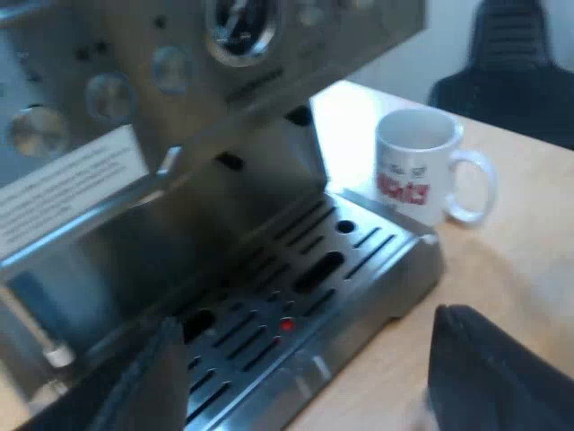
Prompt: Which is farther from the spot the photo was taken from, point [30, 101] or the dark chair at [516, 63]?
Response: dark chair at [516, 63]

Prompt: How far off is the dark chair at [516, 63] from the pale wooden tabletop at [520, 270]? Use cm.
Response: 71.9

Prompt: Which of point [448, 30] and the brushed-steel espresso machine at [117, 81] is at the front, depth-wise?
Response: brushed-steel espresso machine at [117, 81]

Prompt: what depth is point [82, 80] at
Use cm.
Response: 19.7

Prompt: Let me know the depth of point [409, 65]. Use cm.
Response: 140.7

